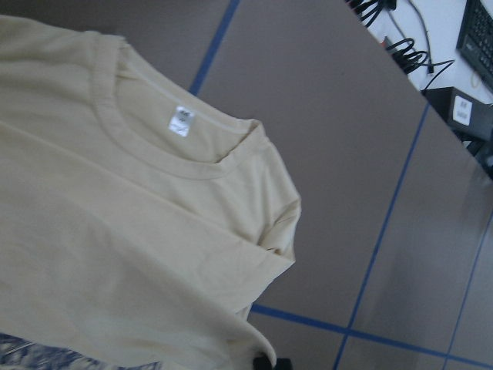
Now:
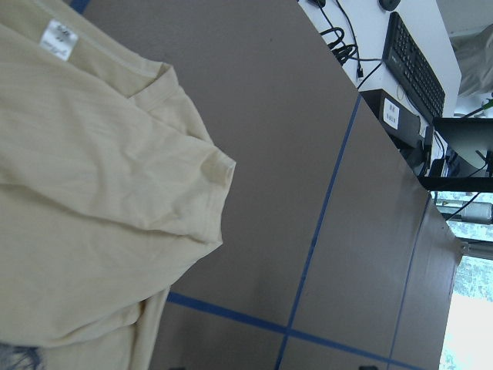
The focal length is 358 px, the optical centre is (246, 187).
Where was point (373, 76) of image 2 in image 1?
[444, 73]
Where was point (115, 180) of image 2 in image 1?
[216, 220]
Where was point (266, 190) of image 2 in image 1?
[334, 209]
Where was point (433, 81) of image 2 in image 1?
out of view
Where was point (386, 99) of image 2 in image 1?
[457, 97]
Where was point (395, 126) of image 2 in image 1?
[466, 122]
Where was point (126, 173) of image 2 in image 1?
[224, 213]
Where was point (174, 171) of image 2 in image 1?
[259, 206]
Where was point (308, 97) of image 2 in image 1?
[373, 120]
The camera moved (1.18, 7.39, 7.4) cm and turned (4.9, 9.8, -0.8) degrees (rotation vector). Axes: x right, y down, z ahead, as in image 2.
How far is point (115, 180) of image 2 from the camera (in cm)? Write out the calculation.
Match in image 1: (216, 220)
Lens distortion: small
Without the rotation = (216, 220) rotated by (-4.9, -9.8, 0.8) degrees = (151, 252)
Parallax in y = 252 - 180 = 72 px
Pixels from centre = 252 - 187 = 65 px
Depth = (focal length * move down - pixels from centre * move ahead) / parallax = (358 * 7.39 - 65 * 7.4) / 72 = (2645.62 - 481) / 72 = 2164.62 / 72 = 30.1 cm
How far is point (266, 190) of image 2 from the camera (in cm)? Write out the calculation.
Match in image 1: (334, 209)
Lens distortion: small
Without the rotation = (334, 209) rotated by (-4.9, -9.8, 0.8) degrees = (271, 240)
Parallax in y = 240 - 190 = 50 px
Pixels from centre = 240 - 187 = 53 px
Depth = (focal length * move down - pixels from centre * move ahead) / parallax = (358 * 7.39 - 53 * 7.4) / 50 = (2645.62 - 392.2) / 50 = 2253.42 / 50 = 45.1 cm
